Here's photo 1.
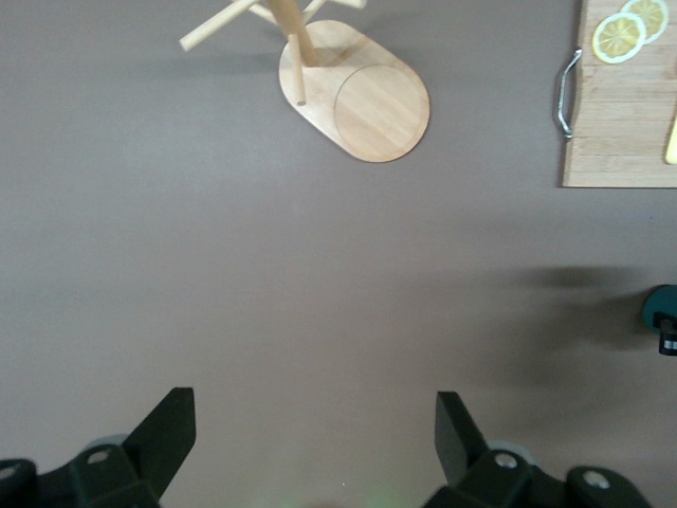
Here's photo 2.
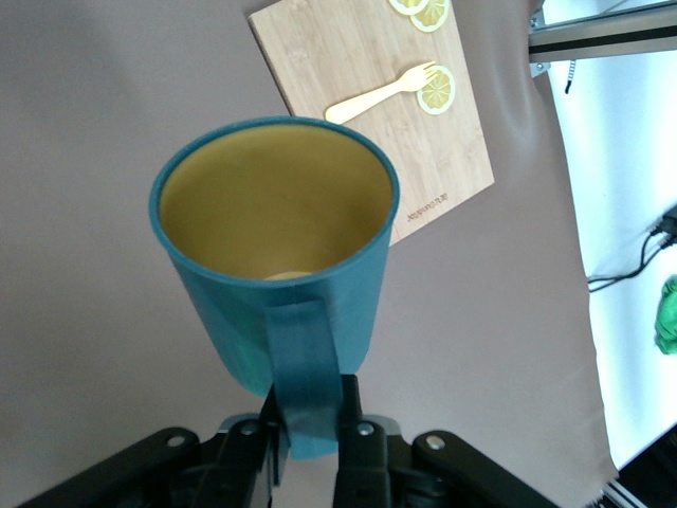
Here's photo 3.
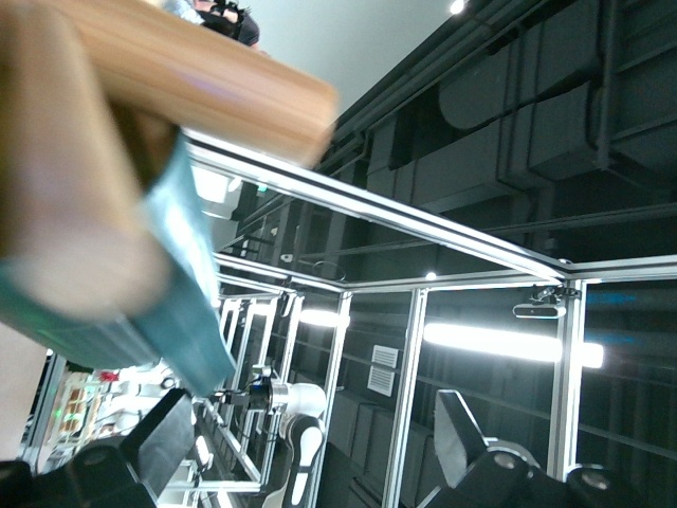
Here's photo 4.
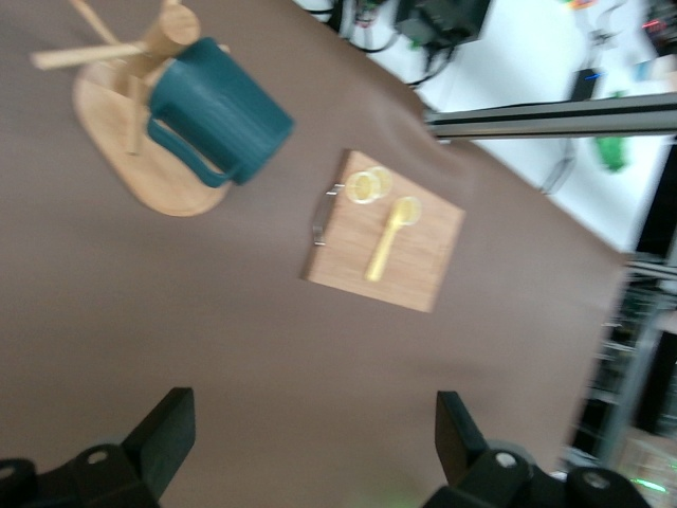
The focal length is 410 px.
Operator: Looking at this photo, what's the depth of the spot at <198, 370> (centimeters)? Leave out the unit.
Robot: 63.8
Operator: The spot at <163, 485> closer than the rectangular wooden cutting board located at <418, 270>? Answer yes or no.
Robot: Yes.
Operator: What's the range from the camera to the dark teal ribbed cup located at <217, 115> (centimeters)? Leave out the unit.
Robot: 32.1
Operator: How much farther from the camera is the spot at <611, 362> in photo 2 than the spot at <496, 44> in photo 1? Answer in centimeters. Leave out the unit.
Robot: 42.0
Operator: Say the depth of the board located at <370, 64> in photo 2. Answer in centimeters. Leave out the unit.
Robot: 48.8
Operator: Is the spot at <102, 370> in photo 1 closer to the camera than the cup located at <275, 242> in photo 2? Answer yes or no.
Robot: No.
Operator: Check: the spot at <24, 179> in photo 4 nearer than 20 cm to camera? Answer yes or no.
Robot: No.
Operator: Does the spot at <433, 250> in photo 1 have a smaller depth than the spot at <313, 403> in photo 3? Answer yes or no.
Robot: Yes.
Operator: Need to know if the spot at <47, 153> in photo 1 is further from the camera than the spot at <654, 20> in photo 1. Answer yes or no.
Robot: Yes.
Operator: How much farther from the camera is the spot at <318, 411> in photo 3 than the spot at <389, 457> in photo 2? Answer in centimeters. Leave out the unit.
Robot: 113.1
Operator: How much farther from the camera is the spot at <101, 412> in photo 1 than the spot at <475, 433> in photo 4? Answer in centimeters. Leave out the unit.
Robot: 55.7
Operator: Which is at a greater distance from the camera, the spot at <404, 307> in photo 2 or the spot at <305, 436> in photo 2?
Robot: spot at <404, 307> in photo 2
